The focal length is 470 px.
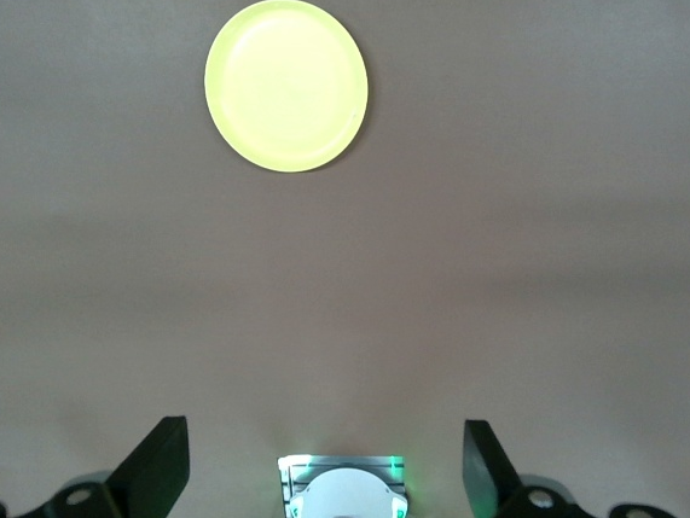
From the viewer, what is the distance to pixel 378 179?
1.875 ft

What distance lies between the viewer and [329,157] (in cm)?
55.6

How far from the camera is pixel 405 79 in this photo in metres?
0.531

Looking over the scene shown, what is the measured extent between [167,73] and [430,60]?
30.4 cm

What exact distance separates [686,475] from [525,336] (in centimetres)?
35.6

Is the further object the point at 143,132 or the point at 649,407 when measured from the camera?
the point at 649,407

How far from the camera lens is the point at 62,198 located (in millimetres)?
610

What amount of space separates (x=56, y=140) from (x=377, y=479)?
0.646 m

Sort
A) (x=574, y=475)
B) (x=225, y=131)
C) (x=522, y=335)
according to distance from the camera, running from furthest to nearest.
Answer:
(x=574, y=475) > (x=522, y=335) > (x=225, y=131)

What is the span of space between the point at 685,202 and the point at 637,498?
470 mm

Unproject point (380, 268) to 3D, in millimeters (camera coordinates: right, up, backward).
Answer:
(46, -13, -610)

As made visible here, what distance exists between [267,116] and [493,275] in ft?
1.131

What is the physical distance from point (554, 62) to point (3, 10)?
0.623 m

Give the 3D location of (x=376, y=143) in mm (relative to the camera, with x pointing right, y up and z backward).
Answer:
(38, 138, -558)

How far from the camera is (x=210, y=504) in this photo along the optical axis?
2.521ft

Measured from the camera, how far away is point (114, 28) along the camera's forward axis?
1.764 feet

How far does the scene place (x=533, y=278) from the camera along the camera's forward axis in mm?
598

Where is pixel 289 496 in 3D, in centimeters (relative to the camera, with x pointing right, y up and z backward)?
(-8.9, -38.4, -75.1)

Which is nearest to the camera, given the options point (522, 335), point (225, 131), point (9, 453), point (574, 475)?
point (225, 131)

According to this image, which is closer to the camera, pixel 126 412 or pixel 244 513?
pixel 126 412

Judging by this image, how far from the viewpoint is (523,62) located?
0.515 m

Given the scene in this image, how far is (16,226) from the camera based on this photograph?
62.8 cm

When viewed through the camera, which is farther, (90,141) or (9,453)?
(9,453)
